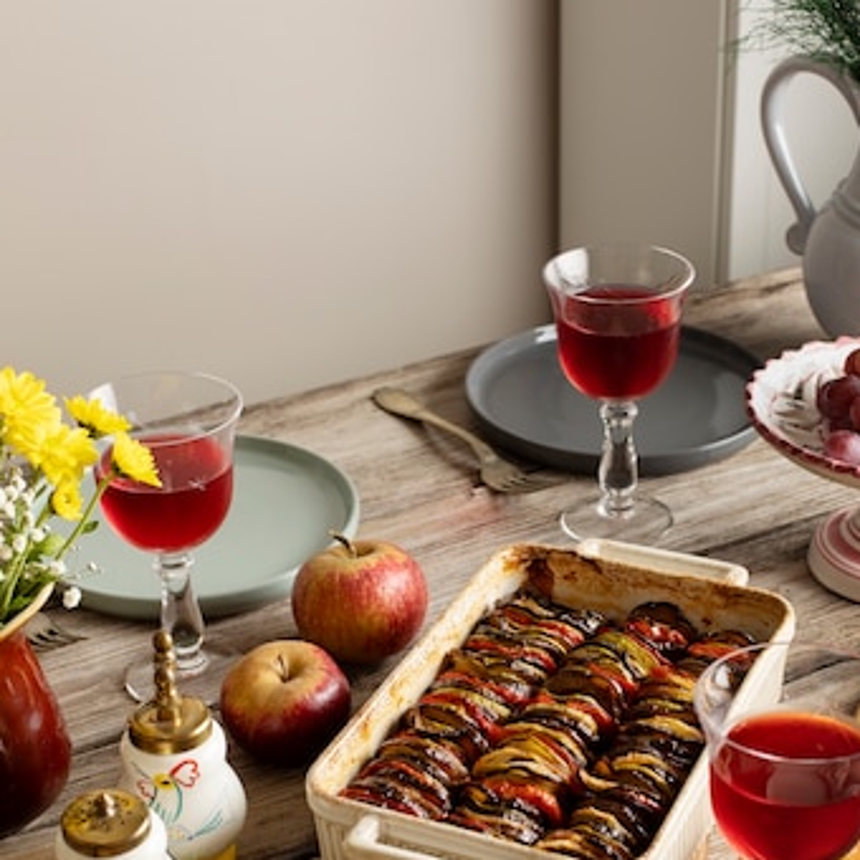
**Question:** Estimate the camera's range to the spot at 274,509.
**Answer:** 1.63 meters

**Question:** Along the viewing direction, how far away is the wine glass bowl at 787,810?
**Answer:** 1.17 meters

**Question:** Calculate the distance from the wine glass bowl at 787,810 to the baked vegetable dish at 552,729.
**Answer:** 0.17 meters

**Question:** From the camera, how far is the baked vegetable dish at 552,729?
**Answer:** 1.31 meters

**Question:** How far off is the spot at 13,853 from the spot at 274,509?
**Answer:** 0.35 meters

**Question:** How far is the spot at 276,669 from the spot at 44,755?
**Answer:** 0.13 meters

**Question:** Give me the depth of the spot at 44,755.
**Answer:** 1.34 meters

